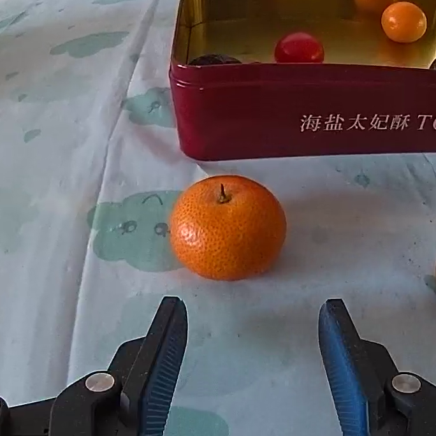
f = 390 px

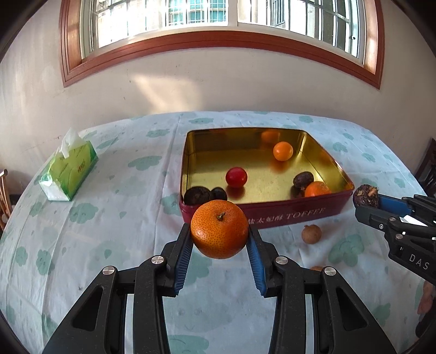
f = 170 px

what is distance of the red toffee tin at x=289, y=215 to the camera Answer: approx. 7.3 in
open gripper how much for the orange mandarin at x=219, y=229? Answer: approx. 1.5 in
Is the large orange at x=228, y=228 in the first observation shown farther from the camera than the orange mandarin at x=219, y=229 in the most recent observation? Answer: yep
